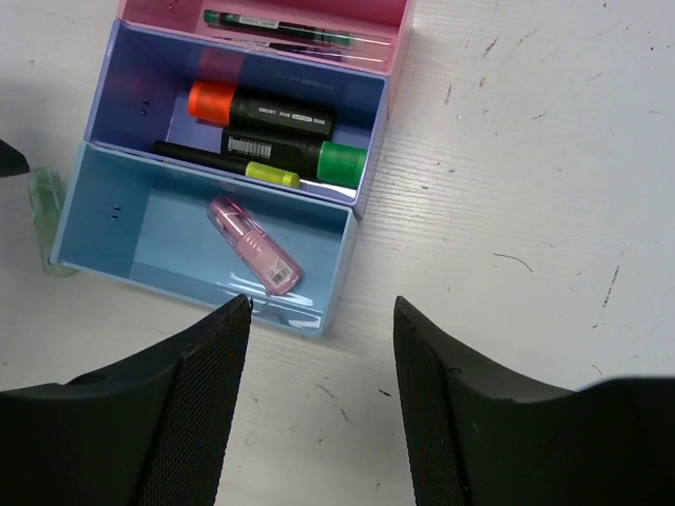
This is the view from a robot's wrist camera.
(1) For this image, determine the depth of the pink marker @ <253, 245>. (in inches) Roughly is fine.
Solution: 11
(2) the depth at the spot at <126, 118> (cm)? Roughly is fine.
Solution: 26
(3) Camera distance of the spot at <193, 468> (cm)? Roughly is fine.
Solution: 9
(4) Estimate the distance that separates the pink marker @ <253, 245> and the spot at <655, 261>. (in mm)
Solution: 273
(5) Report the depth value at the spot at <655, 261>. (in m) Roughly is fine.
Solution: 0.27
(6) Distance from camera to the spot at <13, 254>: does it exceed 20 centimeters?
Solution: yes
